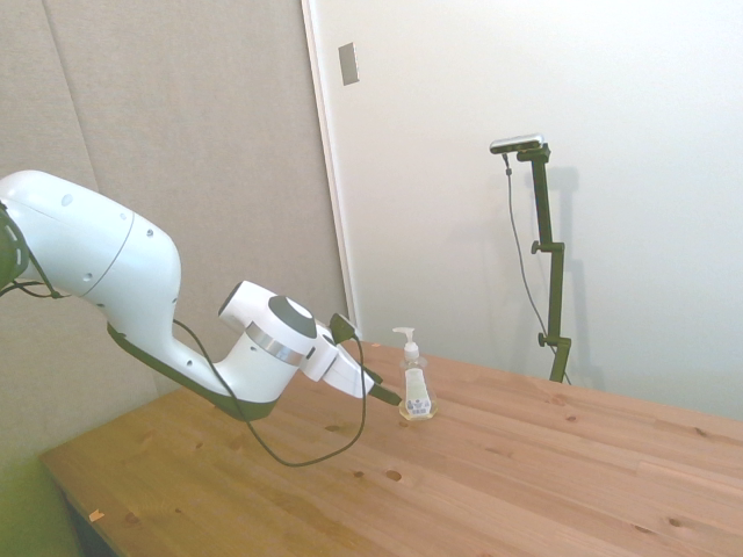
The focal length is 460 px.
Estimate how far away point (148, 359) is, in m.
0.545
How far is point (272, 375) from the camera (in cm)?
63.8
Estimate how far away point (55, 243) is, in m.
0.429
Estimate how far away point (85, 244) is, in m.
0.444
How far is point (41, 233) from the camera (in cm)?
42.1
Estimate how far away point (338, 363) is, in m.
0.724
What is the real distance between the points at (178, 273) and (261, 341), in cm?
16.0
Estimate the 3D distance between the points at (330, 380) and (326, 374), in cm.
1.1
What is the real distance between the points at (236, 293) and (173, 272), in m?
0.191
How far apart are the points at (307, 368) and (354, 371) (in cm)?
7.5
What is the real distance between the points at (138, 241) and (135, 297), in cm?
6.0
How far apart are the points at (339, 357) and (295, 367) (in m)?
0.087
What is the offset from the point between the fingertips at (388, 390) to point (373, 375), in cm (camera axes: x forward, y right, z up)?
2.8, -2.8, 2.3
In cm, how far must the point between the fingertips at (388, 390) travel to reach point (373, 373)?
4.7
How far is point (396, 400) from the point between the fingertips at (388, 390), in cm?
4.9
